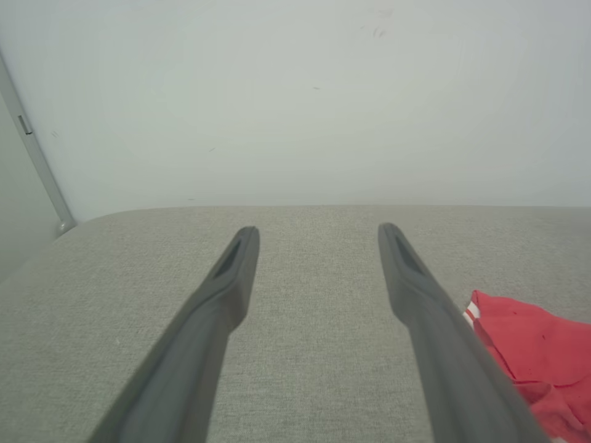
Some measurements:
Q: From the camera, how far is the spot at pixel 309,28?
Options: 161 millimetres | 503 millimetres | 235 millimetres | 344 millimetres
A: 503 millimetres
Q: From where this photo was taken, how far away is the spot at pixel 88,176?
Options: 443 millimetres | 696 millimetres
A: 696 millimetres
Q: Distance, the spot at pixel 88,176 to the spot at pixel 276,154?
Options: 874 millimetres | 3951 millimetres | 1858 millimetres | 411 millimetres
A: 411 millimetres
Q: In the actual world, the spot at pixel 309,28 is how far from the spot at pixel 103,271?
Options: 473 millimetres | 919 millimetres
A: 473 millimetres
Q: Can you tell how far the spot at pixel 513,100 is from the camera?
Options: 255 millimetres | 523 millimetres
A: 523 millimetres
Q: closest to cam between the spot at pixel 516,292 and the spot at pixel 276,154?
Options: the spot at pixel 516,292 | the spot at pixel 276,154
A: the spot at pixel 516,292
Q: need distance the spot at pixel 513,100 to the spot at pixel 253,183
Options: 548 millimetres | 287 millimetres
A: 548 millimetres
